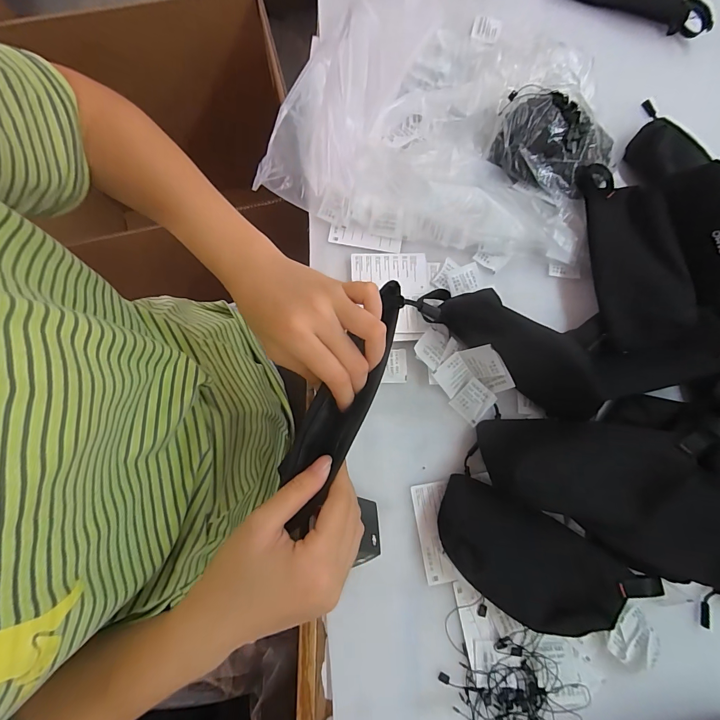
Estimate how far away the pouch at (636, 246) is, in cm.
40.3
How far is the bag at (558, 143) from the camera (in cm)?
43.9
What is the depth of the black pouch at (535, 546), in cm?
35.8
